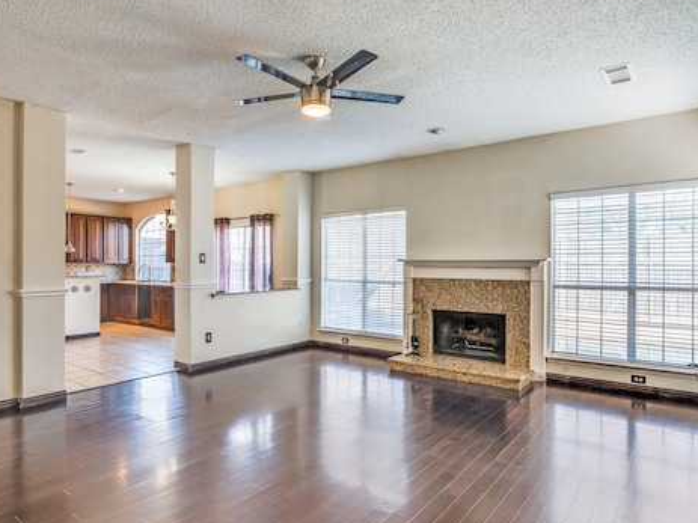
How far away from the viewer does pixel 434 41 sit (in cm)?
314

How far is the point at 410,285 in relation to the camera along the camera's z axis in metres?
6.28

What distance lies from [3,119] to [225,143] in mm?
2238

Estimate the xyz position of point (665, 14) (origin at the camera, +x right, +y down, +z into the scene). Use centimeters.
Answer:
(186, -145, 282)

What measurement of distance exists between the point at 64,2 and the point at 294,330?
17.5 ft

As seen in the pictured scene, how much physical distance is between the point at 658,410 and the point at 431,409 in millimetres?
2056

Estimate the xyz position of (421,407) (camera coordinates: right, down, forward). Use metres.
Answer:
(0.67, 1.36, 4.32)

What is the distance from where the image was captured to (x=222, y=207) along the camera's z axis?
30.5 feet

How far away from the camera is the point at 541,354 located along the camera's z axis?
5.29m

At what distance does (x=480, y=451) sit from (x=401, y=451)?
560 millimetres

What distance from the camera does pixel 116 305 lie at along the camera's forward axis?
10.5m

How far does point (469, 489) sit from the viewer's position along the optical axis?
2.76m

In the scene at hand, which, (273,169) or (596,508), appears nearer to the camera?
(596,508)

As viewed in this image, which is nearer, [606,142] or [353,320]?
[606,142]

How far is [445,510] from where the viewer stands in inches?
99.0

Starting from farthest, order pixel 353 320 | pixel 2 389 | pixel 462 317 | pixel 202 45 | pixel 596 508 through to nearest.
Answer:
pixel 353 320
pixel 462 317
pixel 2 389
pixel 202 45
pixel 596 508

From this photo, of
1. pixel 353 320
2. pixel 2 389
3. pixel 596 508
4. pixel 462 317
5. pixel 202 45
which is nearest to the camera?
pixel 596 508

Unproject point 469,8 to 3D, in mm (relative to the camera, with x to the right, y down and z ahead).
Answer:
(692, -1454, 2744)

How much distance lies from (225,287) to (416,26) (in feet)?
22.9

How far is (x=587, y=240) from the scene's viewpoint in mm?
5149

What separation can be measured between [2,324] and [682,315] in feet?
21.0

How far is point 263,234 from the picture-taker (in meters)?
8.30

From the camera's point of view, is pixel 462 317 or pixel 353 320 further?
pixel 353 320
